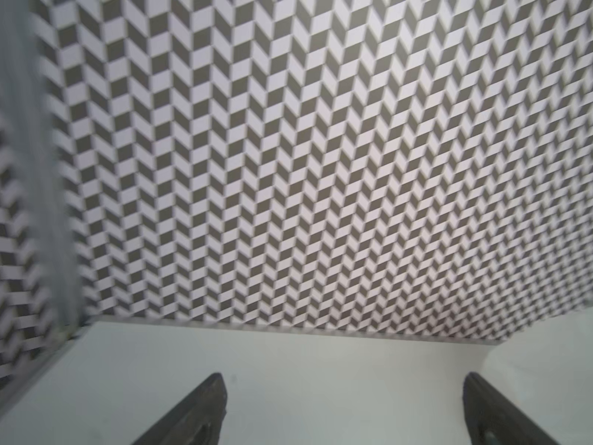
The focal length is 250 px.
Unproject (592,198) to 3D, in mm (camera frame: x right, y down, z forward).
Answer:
(627, -54, 438)

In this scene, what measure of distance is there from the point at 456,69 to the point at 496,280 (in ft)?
1.388

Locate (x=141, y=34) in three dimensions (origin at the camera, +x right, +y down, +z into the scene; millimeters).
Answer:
(-181, -209, 350)

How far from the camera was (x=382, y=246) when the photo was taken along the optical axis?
462 mm

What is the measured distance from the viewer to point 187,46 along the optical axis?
13.94 inches

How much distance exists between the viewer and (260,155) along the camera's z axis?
15.81 inches

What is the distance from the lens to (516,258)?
48.0cm

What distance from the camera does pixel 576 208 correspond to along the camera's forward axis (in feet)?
1.463

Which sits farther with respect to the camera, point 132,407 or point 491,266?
point 491,266

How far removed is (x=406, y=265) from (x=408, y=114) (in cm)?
26.5

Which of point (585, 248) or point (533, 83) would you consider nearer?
point (533, 83)

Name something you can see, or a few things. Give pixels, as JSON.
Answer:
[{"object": "patterned wall", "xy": [3, 193]}]

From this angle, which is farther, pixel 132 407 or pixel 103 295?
pixel 103 295

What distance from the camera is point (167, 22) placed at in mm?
346

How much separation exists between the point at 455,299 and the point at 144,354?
1.998 feet

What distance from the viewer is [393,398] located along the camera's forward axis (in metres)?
0.388

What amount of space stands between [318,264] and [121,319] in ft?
1.188

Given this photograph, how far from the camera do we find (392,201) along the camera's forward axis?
434 mm
